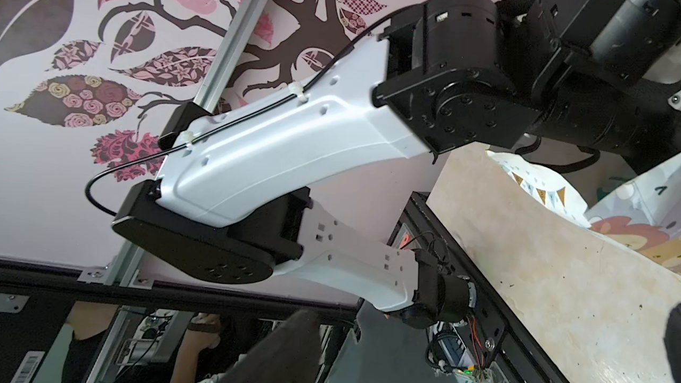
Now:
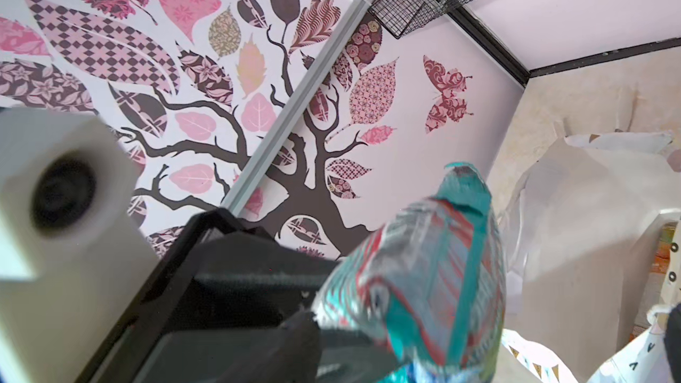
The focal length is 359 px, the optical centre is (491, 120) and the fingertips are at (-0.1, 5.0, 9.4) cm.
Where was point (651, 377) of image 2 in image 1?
[679, 206]
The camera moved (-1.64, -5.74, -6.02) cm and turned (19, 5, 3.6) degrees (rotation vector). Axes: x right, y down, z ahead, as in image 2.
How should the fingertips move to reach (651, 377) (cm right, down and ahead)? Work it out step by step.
Match in image 1: (679, 206)
Lens distortion: small, but non-square pixels can throw off triangulation
Depth by eye ≈ 22.8 cm
Right of the camera ≈ 10.2 cm
Down from the camera ≈ 15.4 cm
From the fingertips = (right, down, depth) - fingertips = (10.2, 15.4, 22.8) - (-0.1, 5.0, 9.4) = (10.3, 10.4, 13.4) cm
Is that point where the fingertips would close? no
